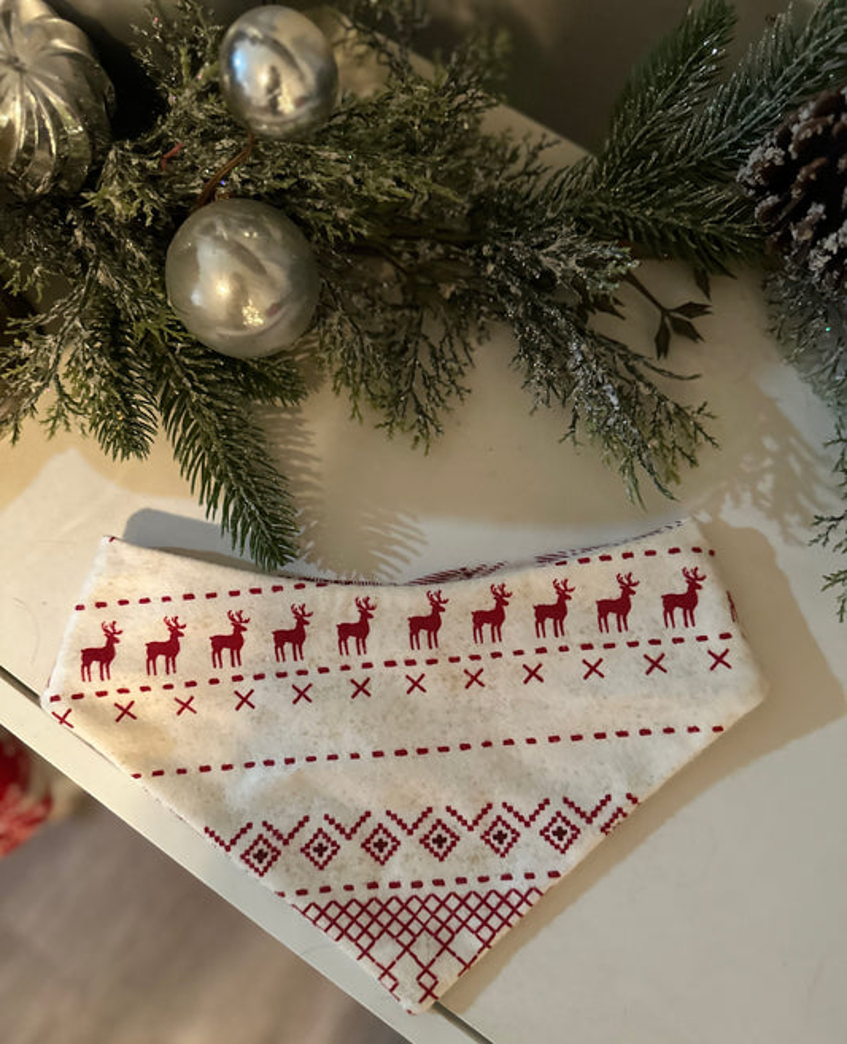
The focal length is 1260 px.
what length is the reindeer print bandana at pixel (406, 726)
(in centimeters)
Around 28.0 cm long.

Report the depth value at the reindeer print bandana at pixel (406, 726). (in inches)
Roughly 19.9 in.

